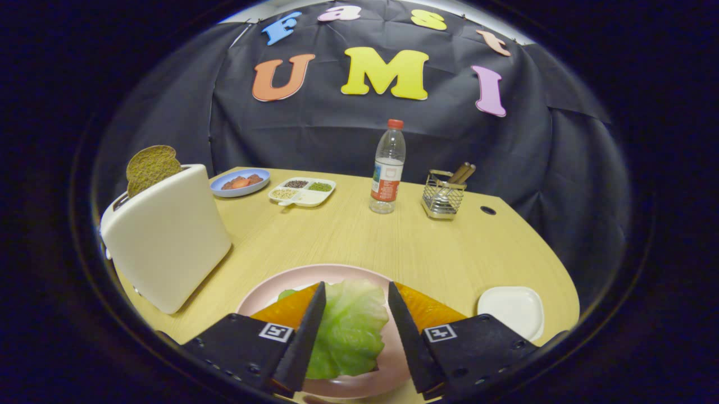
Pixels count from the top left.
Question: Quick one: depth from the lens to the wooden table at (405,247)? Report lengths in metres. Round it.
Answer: The camera is 0.32 meters from the wooden table at (405,247).

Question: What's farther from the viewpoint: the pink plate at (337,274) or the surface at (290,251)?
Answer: The surface at (290,251) lies farther out.

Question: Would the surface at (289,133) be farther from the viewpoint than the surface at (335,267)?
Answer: Yes.

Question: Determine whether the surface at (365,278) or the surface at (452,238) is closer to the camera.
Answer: The surface at (365,278) is in front.

